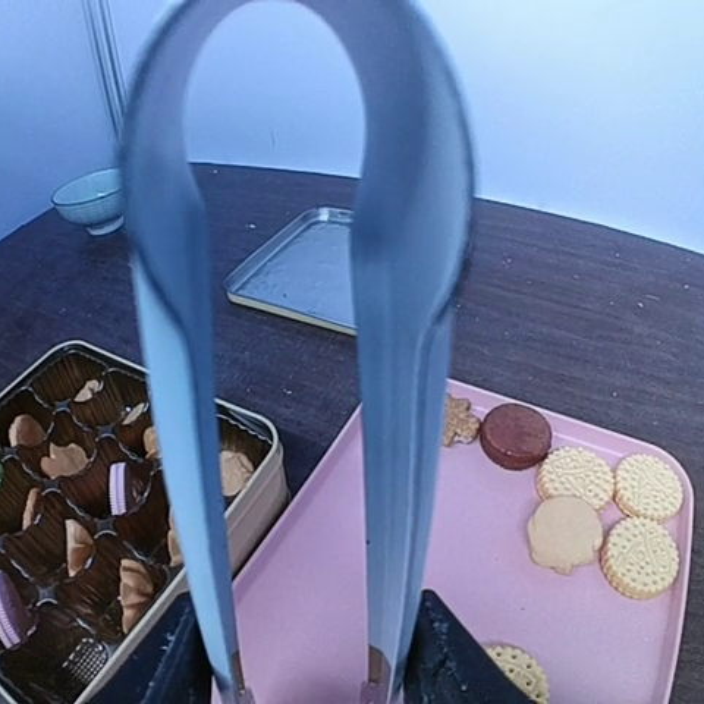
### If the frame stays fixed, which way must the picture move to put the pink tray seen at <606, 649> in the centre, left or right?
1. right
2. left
2

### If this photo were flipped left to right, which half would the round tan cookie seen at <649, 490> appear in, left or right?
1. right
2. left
2

